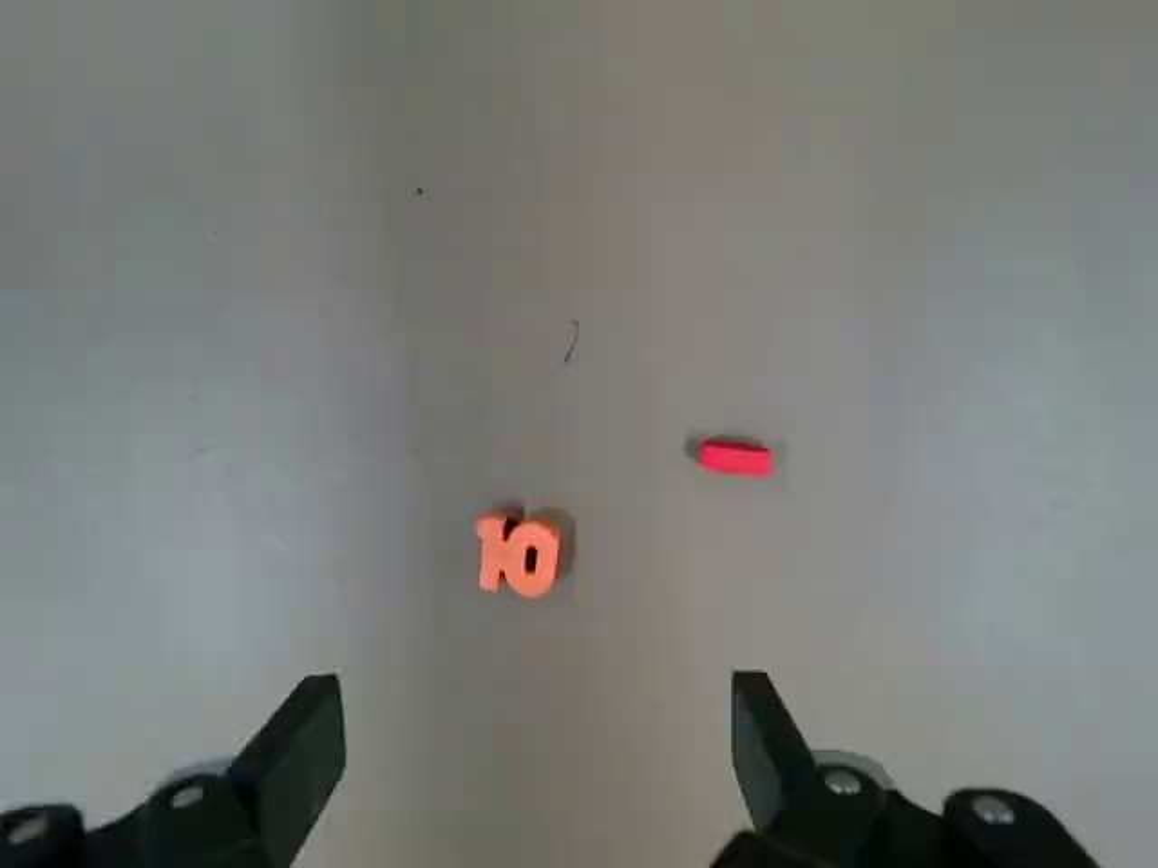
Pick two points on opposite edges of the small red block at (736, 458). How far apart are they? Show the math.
Real size ≈ 3.5 cm
Edges: (698, 454), (774, 462)
Size in the image = √((774 - 698)² + (462 - 454)²) = 76 px
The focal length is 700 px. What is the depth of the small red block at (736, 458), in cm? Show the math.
Depth = focal length × real size / size in the image = 700 × 3.5 / 76 = 32.2 cm
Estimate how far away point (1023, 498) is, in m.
0.324
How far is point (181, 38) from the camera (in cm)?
32.3
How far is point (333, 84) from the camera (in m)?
0.320
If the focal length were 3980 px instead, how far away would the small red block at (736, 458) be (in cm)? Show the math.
Depth = focal length × real size / size in the image = 3980 × 3.5 / 76 = 183.3 cm
